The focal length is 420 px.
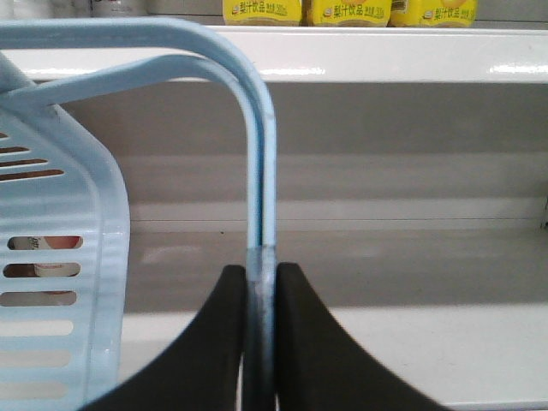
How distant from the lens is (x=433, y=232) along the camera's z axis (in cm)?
66.7

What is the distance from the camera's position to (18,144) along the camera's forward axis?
19.8cm

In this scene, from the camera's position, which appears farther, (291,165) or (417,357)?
(291,165)

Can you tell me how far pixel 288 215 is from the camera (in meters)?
0.644

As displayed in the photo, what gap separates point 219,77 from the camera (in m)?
0.138

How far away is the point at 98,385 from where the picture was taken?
22.6 cm

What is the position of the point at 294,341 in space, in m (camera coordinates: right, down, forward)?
(0.006, 0.030, 0.084)

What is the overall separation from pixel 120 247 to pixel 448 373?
331mm

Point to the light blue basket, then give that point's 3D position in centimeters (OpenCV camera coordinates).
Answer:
(51, 283), at (-12.6, 5.5, 25.2)

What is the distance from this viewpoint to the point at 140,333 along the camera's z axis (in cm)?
44.6

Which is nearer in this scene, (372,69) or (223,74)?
(223,74)

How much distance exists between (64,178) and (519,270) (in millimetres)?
583

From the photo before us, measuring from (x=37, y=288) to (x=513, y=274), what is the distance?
56.0 cm

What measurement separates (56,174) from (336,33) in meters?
0.175

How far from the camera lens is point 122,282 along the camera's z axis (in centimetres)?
24.3

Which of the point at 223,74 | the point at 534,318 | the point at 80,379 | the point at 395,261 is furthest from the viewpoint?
the point at 395,261

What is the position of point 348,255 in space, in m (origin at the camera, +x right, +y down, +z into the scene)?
(0.119, 0.091, 0.593)

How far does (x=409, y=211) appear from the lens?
0.669 metres
